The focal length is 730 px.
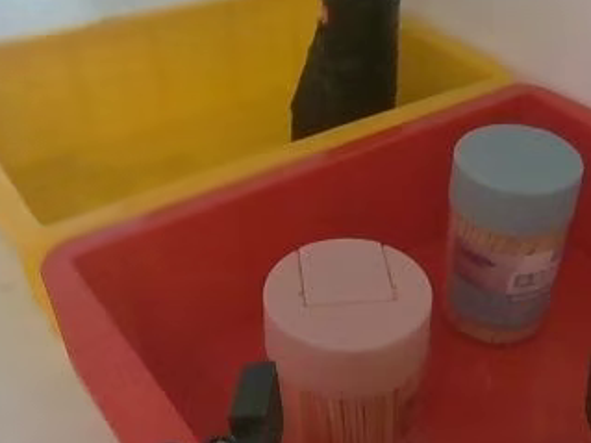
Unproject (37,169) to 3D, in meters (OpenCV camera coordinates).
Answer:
(-0.137, -0.028, 0.417)

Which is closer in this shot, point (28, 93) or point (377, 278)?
point (377, 278)

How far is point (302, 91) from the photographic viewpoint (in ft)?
1.25

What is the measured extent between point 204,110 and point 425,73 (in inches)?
5.38

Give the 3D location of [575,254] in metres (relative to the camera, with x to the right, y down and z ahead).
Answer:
(0.133, 0.016, 0.331)

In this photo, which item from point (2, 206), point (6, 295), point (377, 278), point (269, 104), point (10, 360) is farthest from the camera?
point (269, 104)

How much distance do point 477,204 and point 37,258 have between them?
0.497 feet

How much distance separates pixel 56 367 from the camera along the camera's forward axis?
303 mm

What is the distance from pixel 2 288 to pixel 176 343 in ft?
0.33

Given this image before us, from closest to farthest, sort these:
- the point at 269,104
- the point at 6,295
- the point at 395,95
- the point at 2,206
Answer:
the point at 2,206 → the point at 6,295 → the point at 395,95 → the point at 269,104

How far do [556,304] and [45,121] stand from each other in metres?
0.28

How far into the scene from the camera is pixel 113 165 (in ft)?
1.39

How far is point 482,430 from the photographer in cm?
26.4

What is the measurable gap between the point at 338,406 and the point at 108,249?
9.8 centimetres

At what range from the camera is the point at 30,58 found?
0.39 metres

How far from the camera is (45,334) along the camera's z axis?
0.32m

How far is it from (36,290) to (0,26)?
0.36 metres

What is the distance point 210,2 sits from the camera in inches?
16.90

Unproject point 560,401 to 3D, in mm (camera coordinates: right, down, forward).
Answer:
(103, 70, 270)

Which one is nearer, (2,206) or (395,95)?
(2,206)

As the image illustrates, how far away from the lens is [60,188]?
408 millimetres

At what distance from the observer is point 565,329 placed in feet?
0.98
